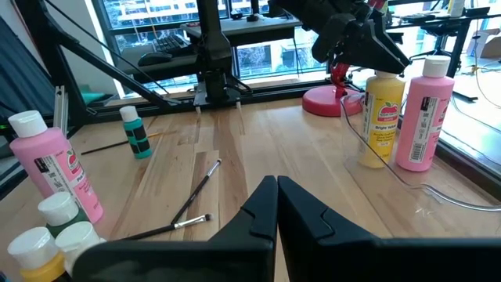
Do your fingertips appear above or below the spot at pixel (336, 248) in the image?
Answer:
above
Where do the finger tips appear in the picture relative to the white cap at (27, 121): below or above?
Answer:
below
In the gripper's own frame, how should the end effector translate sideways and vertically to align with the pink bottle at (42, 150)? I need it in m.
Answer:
left: 0.250; down: 0.053
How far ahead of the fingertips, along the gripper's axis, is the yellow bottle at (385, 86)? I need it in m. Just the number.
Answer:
0.245
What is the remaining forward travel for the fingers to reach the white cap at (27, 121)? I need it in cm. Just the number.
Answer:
16.9
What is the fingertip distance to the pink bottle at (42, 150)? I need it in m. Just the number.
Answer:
0.304
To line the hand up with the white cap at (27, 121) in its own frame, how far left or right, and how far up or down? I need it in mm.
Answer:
left: 261; down: 21
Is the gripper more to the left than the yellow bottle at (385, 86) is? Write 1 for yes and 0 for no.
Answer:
1
